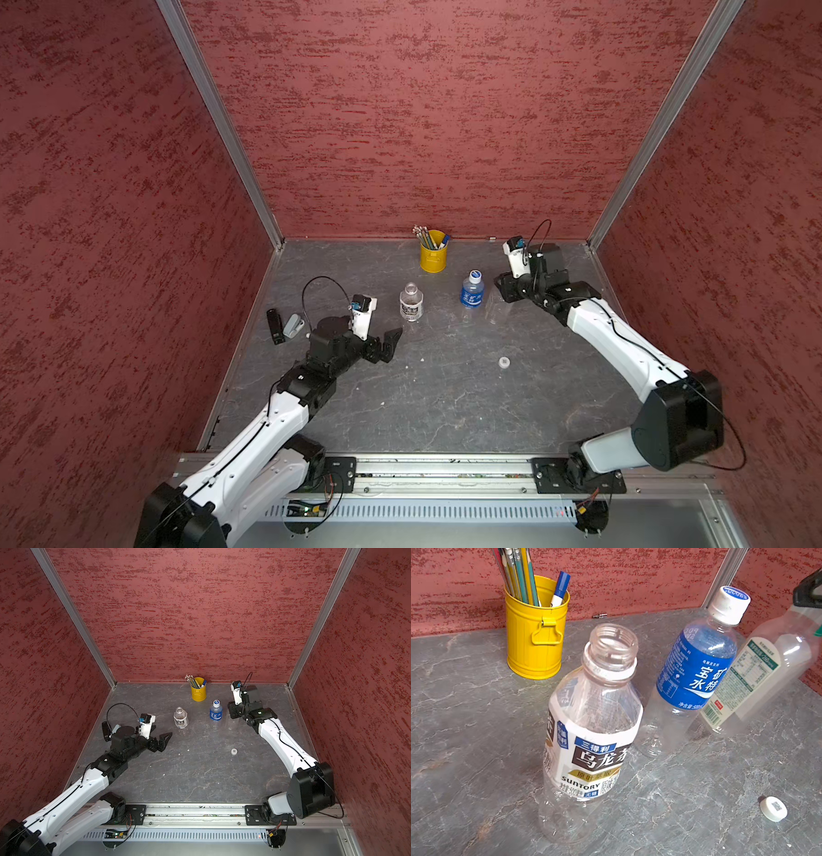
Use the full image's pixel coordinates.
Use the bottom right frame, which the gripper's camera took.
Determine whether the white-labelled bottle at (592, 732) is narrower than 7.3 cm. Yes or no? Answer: Yes.
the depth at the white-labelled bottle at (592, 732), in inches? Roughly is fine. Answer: That's 6 in.
